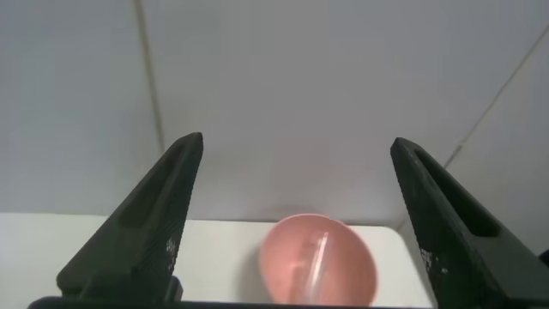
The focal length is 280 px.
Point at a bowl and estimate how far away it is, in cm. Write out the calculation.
Location: (346, 286)
Edge pixels: (259, 257), (373, 261)
Span in pixels = sqrt((373 - 259)**2 + (261 - 257)**2) = 114 px
Physical span ~ 14.5 cm
Depth = focal length * physical span / span in pixels = 280 * 14.5 / 114 = 35.6 cm
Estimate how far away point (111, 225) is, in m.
0.080
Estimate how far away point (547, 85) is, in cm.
32.7
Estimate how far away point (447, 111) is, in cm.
34.2
